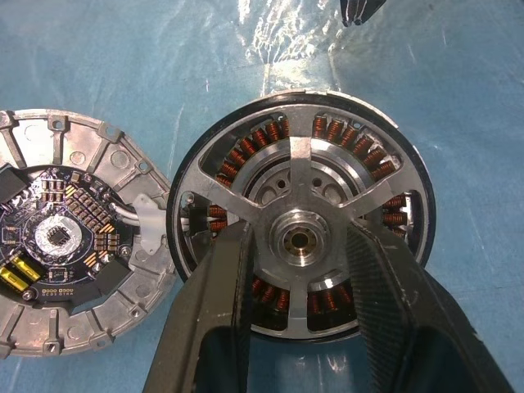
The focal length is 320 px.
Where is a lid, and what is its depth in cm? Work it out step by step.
Pixel: (70, 246)
Edge pixels: (87, 117), (87, 348)
Size in the image = 348 - 117 = 231 px
Real size: about 9.1 cm
Depth = focal length * real size / size in the image = 320 * 9.1 / 231 = 12.6 cm
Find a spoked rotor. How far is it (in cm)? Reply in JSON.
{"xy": [302, 191], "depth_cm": 10.1}
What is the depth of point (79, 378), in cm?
15.6
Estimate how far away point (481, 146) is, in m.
0.17
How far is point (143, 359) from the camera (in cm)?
15.1
